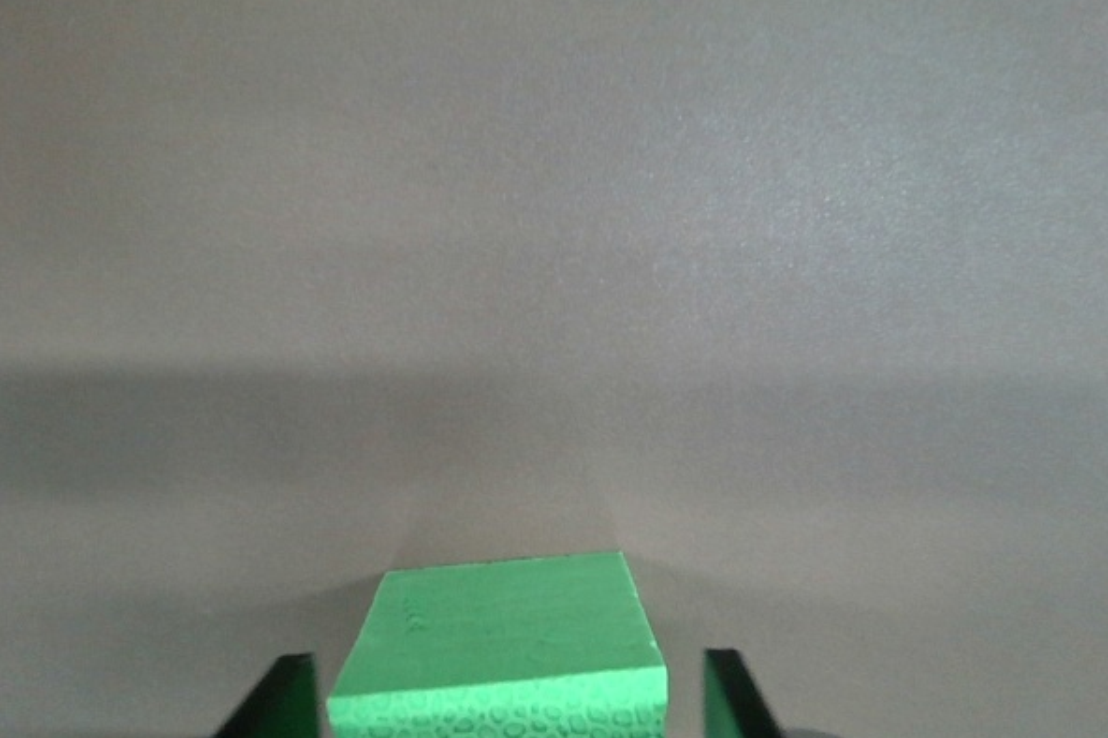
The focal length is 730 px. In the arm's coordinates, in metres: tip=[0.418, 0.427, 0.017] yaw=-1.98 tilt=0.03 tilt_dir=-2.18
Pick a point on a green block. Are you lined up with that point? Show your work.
Green block: at (498, 701)
Going straight down, the gripper lands at: (510, 669)
Error right in the picture: about 0.000 m
Error up in the picture: about 0.016 m, after correcting for the viewing angle (in raw pixels, the point is below the landing spot)
Picture right, in the arm's axes = (cos(yaw), sin(yaw)) = (cos(-1.98), sin(-1.98)) = (-0.398, -0.917)
Picture up, in the arm's axes = (-sin(yaw), cos(yaw)) = (0.917, -0.398)
Move = error right * picture right + error up * picture up = 0.000 * (-0.398, -0.917) + 0.016 * (0.917, -0.398) = (0.015, -0.006) m
New position = tip + move = (0.418, 0.427) + (0.015, -0.006) = (0.433, 0.421) m
Distance to move = sqrt(0.015^2 + (-0.006)^2) = 0.016 m
Lined up (within 0.02 m)? 0.016 < 0.02, so yes
